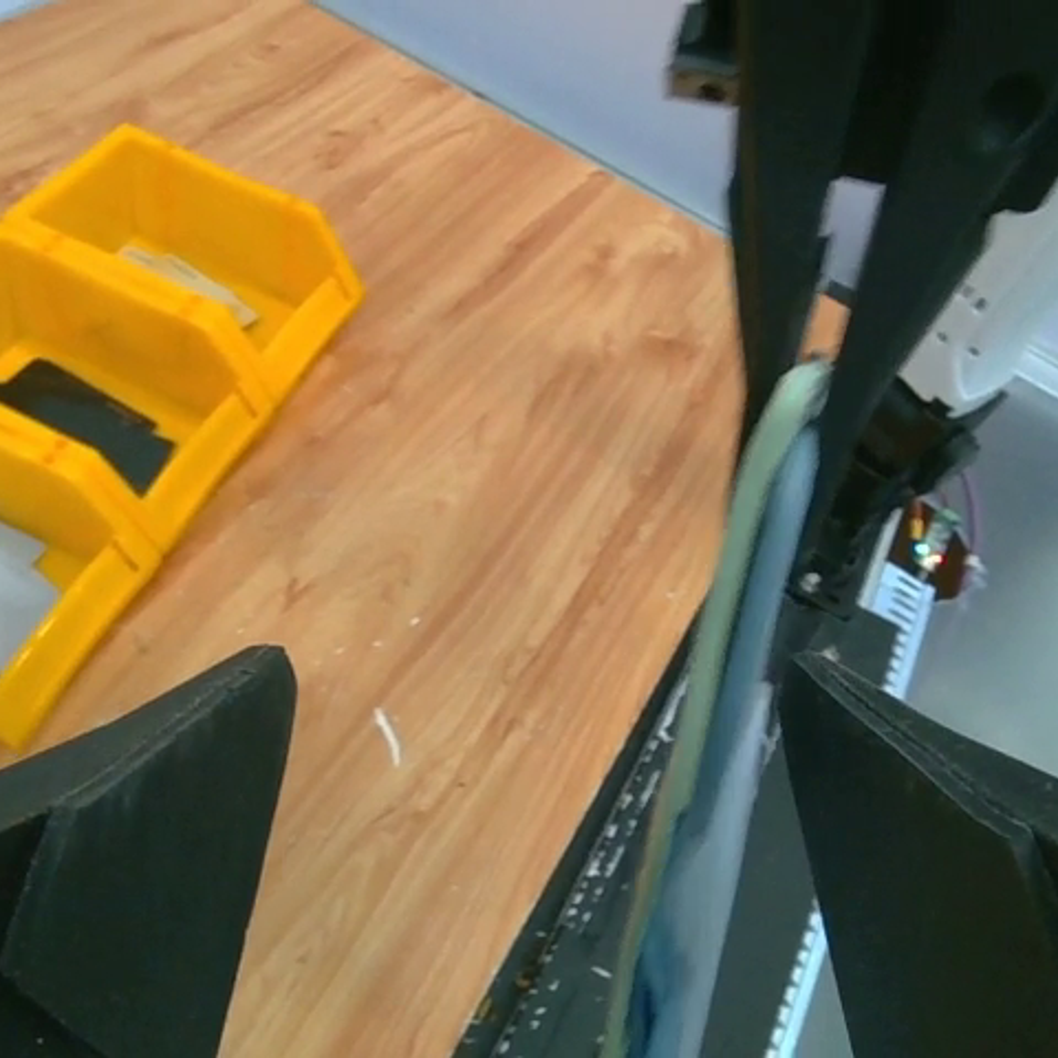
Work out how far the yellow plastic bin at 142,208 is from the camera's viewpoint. Around 631 mm
